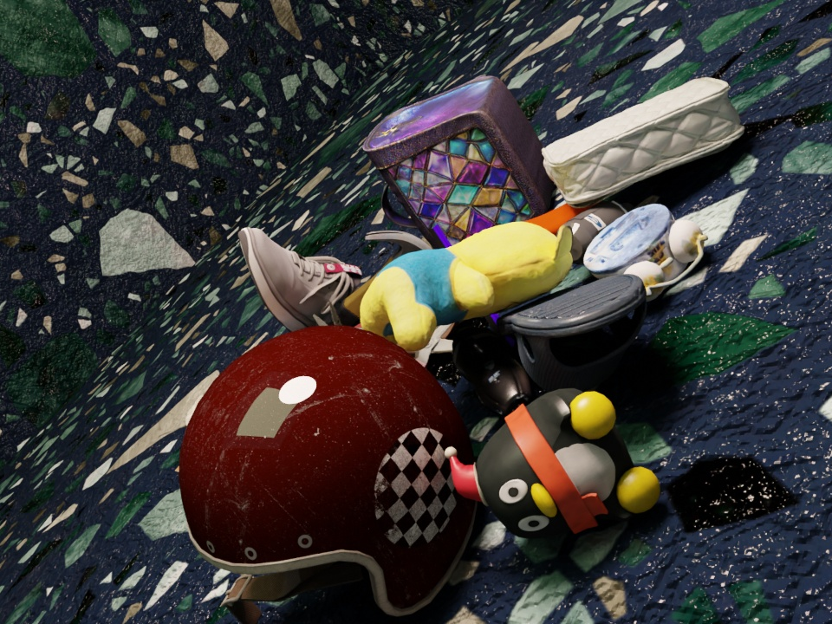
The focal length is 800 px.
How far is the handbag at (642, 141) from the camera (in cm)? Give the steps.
Edge pixels: (552, 182), (731, 102)
Physical span across the view ≈ 20.6 cm
Span in pixels = √((731 − 552)² + (182 − 102)²) = 196 px
Depth = focal length × physical span ÷ span in pixels = 800 × 20.6 ÷ 196 = 84.1 cm
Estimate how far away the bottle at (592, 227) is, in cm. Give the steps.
Edge pixels: (627, 207), (574, 262)
Physical span across the view ≈ 7.8 cm
Span in pixels = √((627 − 574)² + (262 − 207)²) = 76 px
Depth = focal length × physical span ÷ span in pixels = 800 × 7.8 ÷ 76 = 82.1 cm
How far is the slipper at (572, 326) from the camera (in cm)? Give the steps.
Edge pixels: (519, 359), (646, 308)
Physical span across the view ≈ 11.6 cm
Span in pixels = √((646 − 519)² + (359 − 308)²) = 137 px
Depth = focal length × physical span ÷ span in pixels = 800 × 11.6 ÷ 137 = 67.7 cm
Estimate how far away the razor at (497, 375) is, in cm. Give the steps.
Edge pixels: (464, 324), (521, 404)
Physical span across the view ≈ 9.1 cm
Span in pixels = √((521 − 464)² + (404 − 324)²) = 98 px
Depth = focal length × physical span ÷ span in pixels = 800 × 9.1 ÷ 98 = 74.3 cm
